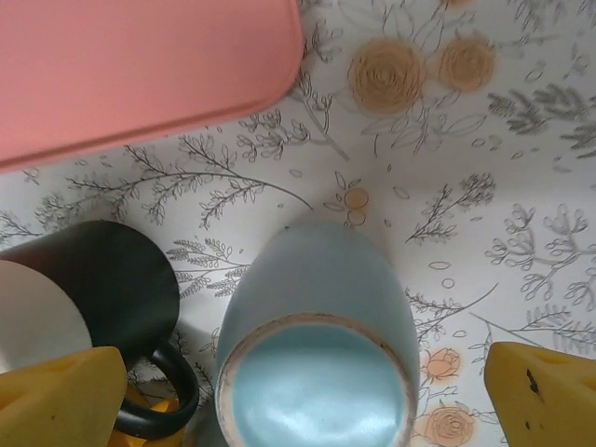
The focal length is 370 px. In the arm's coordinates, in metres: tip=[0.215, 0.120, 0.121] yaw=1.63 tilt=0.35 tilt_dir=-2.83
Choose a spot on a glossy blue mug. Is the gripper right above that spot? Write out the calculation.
Glossy blue mug: pixel (317, 317)
Where the gripper would land: (307, 351)
Gap right in the picture: about 0.003 m
Gap up in the picture: about 0.009 m
Picture right, in the arm's axes = (cos(yaw), sin(yaw)) = (cos(1.63), sin(1.63)) = (-0.059, 0.998)
Picture up, in the arm's axes = (-sin(yaw), cos(yaw)) = (-0.998, -0.059)
Move = gap right * picture right + gap up * picture up = 0.003 * (-0.059, 0.998) + 0.009 * (-0.998, -0.059) = (-0.009, 0.002) m
Goal = tip + move = (0.215, 0.120) + (-0.009, 0.002) = (0.206, 0.122) m
Length of the move = sqrt((-0.009)^2 + 0.002^2) = 0.009 m
Lined up (within 0.02 m)? 0.009 < 0.02, so yes
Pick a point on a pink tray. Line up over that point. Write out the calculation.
Pink tray: pixel (140, 65)
Where the gripper would land: (307, 351)
Gap right in the picture: about -0.095 m
Gap up in the picture: about 0.111 m
Picture right, in the arm's axes = (cos(yaw), sin(yaw)) = (cos(1.63), sin(1.63)) = (-0.059, 0.998)
Picture up, in the arm's axes = (-sin(yaw), cos(yaw)) = (-0.998, -0.059)
Move = gap right * picture right + gap up * picture up = -0.095 * (-0.059, 0.998) + 0.111 * (-0.998, -0.059) = (-0.105, -0.101) m
Goal = tip + move = (0.215, 0.120) + (-0.105, -0.101) = (0.110, 0.019) m
Length of the move = sqrt((-0.105)^2 + (-0.101)^2) = 0.146 m
Lined up before the move (within 0.02 m)? 0.146 >= 0.02, so no
